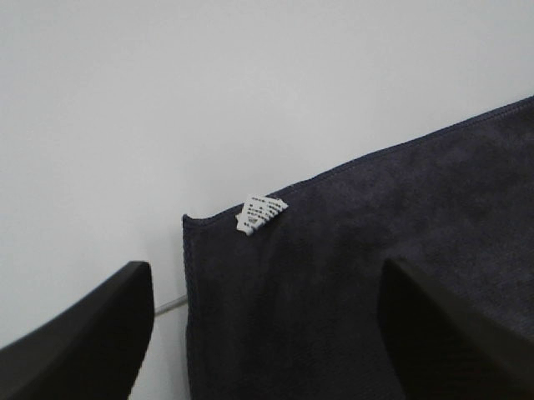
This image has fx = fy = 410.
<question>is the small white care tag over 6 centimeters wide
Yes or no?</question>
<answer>no</answer>
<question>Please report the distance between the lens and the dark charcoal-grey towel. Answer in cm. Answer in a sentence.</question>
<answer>Its depth is about 18.6 centimeters.</answer>
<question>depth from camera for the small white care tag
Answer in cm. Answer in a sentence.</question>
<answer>It's 22.1 centimeters away.</answer>
